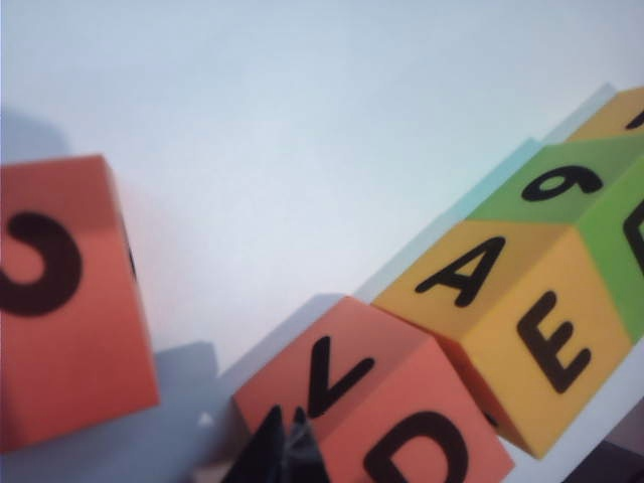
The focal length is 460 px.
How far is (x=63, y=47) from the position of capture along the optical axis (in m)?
0.123

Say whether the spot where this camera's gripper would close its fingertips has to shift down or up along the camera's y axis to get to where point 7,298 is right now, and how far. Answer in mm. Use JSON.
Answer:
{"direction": "up", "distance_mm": 28}

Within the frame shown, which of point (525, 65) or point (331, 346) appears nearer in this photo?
point (331, 346)

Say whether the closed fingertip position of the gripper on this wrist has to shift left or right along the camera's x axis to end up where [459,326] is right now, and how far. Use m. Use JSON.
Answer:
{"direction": "right", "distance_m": 0.044}

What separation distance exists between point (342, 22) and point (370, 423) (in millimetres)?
124

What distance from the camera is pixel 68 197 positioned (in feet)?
0.269

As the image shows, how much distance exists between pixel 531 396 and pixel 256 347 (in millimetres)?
85

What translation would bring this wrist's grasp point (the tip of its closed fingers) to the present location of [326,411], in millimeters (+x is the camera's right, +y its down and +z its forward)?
(8, 5, 20)

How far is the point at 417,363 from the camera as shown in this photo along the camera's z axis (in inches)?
4.53

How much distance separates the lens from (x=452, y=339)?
0.402 ft

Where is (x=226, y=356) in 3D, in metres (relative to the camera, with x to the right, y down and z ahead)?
(-0.033, 0.037, 0.148)

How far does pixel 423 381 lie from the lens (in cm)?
11.6

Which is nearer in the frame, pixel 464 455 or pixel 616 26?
pixel 464 455

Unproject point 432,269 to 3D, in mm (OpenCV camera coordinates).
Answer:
(35, 9, 159)

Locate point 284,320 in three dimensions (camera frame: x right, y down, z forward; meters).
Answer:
(-0.016, 0.026, 0.154)

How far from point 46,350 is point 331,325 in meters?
0.084

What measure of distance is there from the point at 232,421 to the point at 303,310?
42mm

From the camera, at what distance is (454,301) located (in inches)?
5.34

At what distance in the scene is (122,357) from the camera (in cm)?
8.8

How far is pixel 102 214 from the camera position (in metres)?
0.084

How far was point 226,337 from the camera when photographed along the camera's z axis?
5.79 inches

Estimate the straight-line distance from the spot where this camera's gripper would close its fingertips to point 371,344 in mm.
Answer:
40

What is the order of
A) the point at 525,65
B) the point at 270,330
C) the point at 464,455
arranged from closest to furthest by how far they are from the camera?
1. the point at 464,455
2. the point at 270,330
3. the point at 525,65

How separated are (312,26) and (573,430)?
0.210m

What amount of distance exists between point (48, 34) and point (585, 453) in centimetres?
27.1

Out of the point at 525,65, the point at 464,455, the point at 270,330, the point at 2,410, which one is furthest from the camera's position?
the point at 525,65

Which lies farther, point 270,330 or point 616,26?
point 616,26
